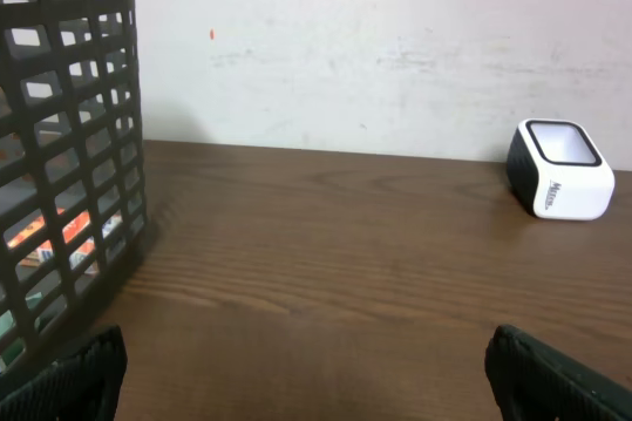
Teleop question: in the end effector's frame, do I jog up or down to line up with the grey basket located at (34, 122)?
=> Up
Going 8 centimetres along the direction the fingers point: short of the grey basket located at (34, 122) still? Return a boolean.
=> True
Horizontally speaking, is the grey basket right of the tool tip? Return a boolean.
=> False
